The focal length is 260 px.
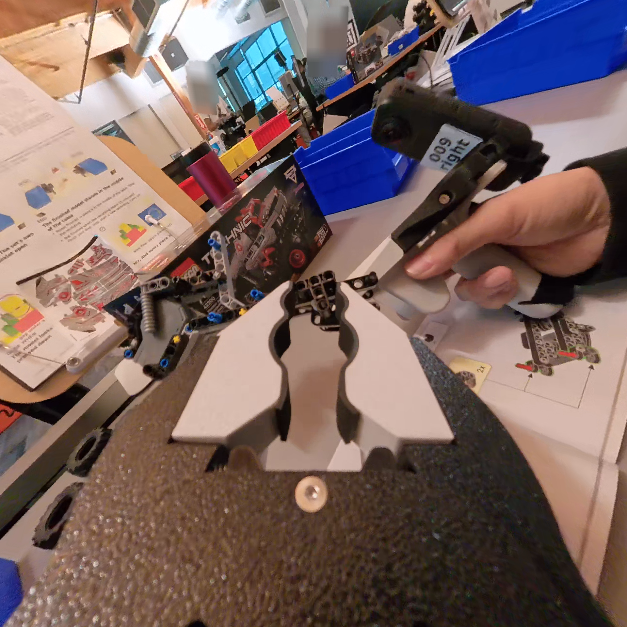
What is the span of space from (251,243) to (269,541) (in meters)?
0.338

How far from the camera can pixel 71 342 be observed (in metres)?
0.321

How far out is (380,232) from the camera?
1.300 ft

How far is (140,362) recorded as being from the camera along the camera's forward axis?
17.5 centimetres

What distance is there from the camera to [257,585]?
4.0 centimetres

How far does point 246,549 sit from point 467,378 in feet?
0.630

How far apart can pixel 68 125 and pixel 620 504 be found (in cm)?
65.3

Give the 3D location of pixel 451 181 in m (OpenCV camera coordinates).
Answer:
(0.081, -0.077, 0.154)

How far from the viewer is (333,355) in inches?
10.69

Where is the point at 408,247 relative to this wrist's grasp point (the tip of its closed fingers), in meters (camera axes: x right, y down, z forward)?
(0.059, -0.026, 0.010)

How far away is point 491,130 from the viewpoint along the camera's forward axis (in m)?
0.183

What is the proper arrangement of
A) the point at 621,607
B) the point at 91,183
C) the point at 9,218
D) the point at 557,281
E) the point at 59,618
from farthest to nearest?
the point at 91,183
the point at 9,218
the point at 557,281
the point at 621,607
the point at 59,618

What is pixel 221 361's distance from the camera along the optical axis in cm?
8.5

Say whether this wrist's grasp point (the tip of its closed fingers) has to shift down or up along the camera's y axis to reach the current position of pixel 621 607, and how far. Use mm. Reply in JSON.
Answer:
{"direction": "down", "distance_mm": 131}

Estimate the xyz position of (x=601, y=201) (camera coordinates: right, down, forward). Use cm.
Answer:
(16.5, -6.4, 15.1)

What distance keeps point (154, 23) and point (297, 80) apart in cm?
302.8

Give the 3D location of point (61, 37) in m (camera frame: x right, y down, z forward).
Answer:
(-3.950, -4.319, 4.119)

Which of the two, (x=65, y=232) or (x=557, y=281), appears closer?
(x=557, y=281)

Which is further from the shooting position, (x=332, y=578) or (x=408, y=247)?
(x=408, y=247)

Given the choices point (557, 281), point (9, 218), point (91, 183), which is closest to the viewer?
point (557, 281)

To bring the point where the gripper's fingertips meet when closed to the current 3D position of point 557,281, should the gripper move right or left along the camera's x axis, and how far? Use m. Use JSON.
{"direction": "right", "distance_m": 0.168}

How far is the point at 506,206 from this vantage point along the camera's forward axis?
156mm

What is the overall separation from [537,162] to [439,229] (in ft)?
0.342

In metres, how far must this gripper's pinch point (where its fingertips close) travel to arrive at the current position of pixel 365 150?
0.354

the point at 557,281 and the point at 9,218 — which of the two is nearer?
the point at 557,281

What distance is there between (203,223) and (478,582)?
374 millimetres

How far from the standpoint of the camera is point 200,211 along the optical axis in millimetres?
423
